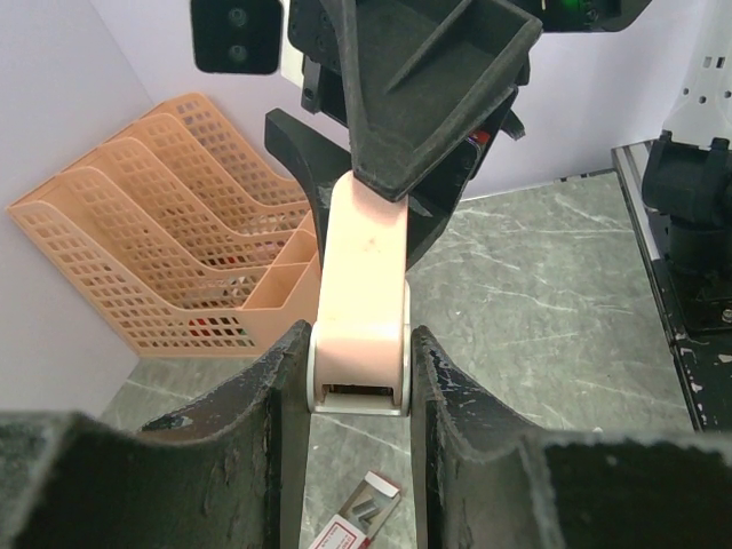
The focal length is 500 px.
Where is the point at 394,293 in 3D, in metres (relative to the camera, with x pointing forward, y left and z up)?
(0.126, -0.007, -0.005)

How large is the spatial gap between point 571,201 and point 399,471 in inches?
17.43

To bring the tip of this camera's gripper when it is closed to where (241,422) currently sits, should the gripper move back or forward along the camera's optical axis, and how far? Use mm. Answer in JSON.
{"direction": "back", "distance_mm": 73}

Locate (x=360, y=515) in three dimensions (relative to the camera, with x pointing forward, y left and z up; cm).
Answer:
(42.9, 0.4, -21.0)

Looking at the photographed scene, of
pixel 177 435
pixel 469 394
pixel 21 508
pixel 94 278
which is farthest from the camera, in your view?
pixel 94 278

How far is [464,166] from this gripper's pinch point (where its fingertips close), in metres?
0.093

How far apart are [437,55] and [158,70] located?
31.55 inches

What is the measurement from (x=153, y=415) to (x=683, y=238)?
0.649 meters

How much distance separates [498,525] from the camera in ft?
0.158

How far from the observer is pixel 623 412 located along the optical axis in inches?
16.44

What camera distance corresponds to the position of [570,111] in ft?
2.344

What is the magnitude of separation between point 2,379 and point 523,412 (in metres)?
0.592

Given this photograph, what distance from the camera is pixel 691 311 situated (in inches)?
18.07

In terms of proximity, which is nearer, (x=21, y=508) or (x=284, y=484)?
(x=21, y=508)

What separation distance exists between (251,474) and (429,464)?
29 millimetres

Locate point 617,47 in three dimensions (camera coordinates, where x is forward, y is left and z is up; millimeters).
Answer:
(647, -338, 305)

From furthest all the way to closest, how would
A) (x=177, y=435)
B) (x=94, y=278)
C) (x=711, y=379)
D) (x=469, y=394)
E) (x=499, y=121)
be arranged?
1. (x=94, y=278)
2. (x=711, y=379)
3. (x=499, y=121)
4. (x=469, y=394)
5. (x=177, y=435)

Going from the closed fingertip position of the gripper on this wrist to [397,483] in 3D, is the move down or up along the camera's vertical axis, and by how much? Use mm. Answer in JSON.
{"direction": "down", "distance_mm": 172}

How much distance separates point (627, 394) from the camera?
0.430 m

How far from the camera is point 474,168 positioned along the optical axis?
0.675 feet

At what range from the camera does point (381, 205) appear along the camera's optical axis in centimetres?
13.8

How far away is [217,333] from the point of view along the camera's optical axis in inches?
25.85

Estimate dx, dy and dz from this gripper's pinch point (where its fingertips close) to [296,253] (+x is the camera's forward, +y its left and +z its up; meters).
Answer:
(0.538, 0.094, 0.047)

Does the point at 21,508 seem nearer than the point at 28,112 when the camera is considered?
Yes

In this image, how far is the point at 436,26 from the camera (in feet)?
0.531

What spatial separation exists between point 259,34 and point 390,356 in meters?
0.189

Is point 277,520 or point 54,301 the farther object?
point 54,301
